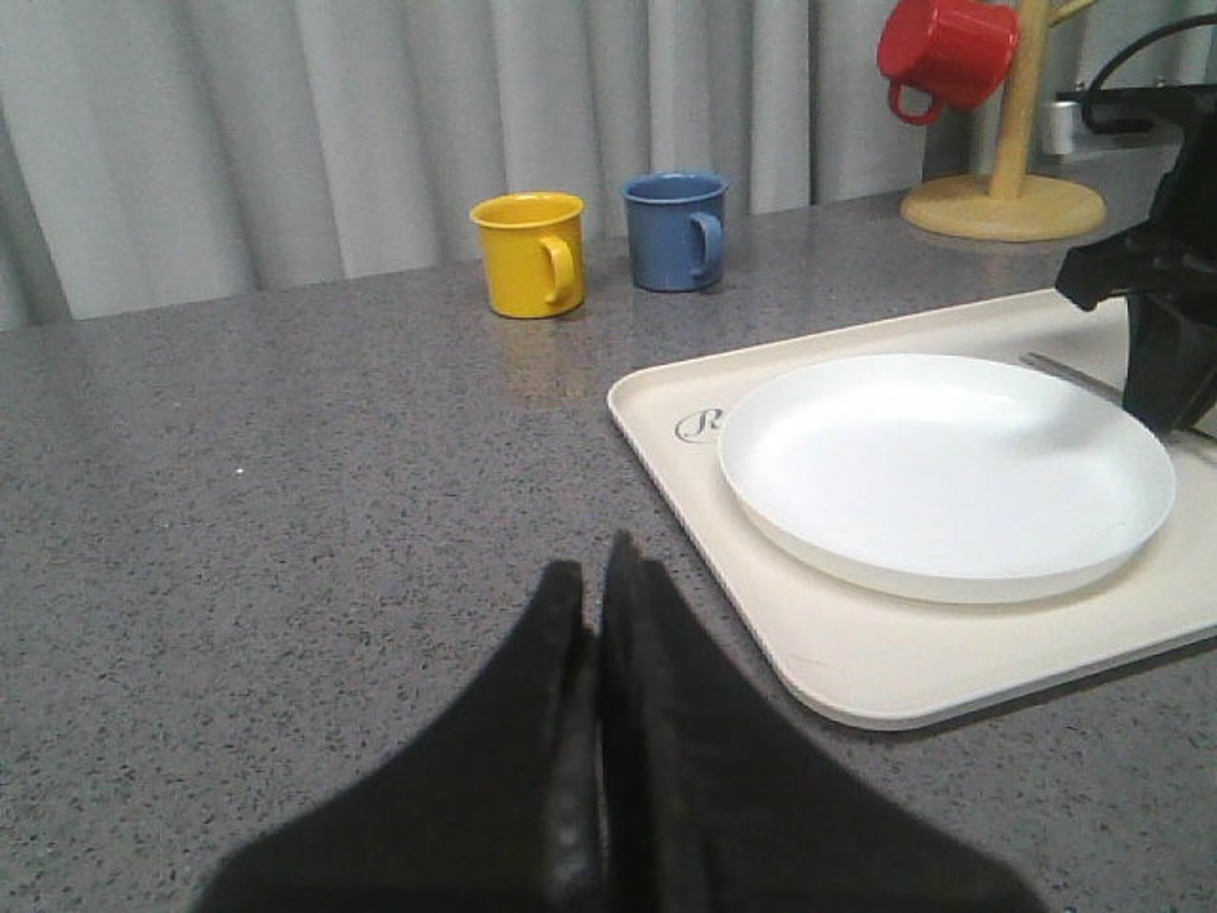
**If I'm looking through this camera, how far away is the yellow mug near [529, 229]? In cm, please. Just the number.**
59.9

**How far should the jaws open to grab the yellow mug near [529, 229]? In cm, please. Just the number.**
6.5

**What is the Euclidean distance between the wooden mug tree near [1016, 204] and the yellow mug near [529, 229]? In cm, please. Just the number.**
39.9

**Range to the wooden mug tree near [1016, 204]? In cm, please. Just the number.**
73.8

